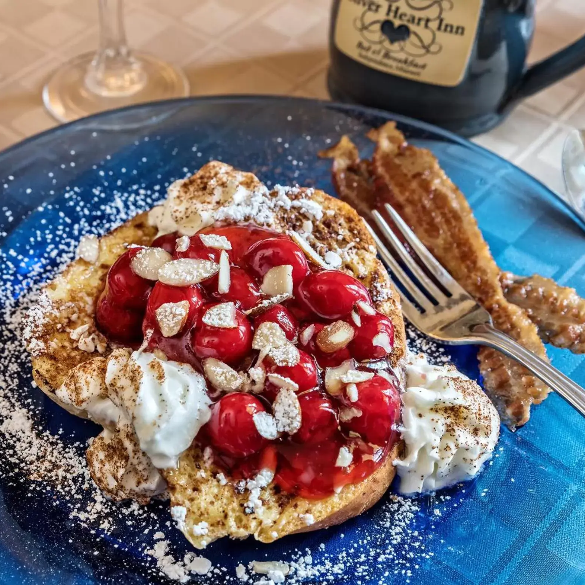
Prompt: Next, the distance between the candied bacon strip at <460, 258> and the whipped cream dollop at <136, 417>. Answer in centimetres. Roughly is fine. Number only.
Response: 13

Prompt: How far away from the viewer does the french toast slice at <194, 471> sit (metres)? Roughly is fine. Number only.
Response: 0.33

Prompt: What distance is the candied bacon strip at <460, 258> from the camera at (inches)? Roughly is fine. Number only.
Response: 15

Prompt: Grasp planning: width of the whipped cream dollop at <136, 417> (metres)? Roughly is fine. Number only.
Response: 0.04

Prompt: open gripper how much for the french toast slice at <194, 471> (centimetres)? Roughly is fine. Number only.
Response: 10

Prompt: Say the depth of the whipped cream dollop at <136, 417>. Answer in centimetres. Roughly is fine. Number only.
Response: 32

